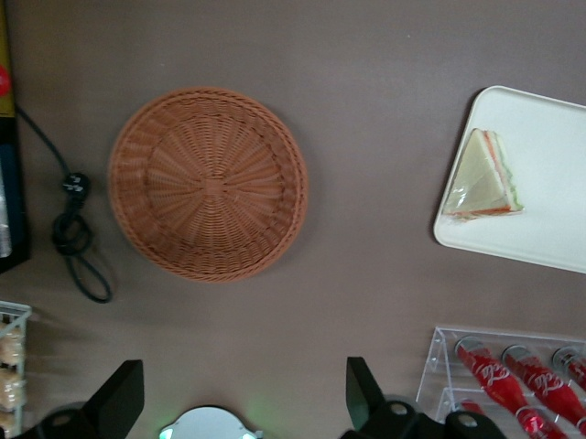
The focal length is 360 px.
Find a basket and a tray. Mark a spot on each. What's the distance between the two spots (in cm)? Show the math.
Basket: at (208, 173), depth: about 55.4 cm
Tray: at (542, 130), depth: about 57.2 cm
Difference in the image plane: about 54.1 cm
Depth difference = 57.2 - 55.4 = 1.8 cm
Total distance = sqrt(difference in the image plane^2 + depth difference^2) = sqrt(54.1^2 + 1.8^2) = 54.1 cm
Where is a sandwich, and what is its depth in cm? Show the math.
Location: (482, 191)
Opposite edges: (473, 131), (483, 215)
Span in the image = sqrt((483 - 473)^2 + (215 - 131)^2) = 85 px
Real span: about 13.9 cm
Distance = focal length * real span / span in the image = 360 * 13.9 / 85 = 58.9 cm
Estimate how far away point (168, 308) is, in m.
0.620
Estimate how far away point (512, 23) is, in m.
0.532
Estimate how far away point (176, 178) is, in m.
0.554
